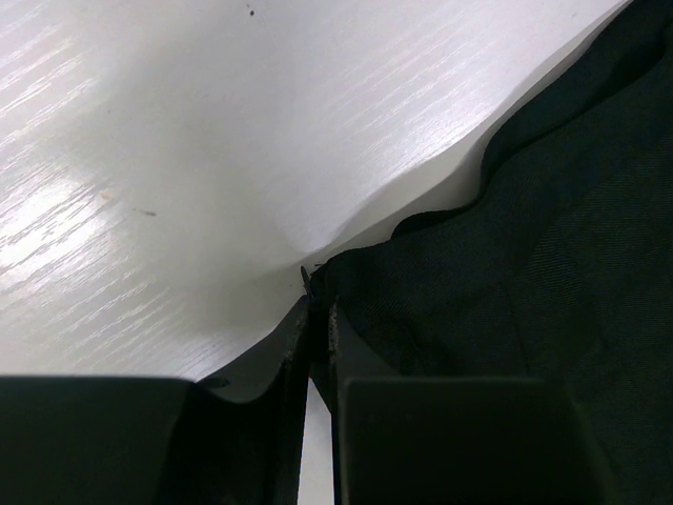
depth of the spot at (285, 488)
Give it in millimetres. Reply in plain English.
74 mm from the camera.
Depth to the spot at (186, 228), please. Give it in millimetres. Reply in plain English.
It's about 127 mm away.
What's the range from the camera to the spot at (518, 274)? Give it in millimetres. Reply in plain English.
That's 171 mm.
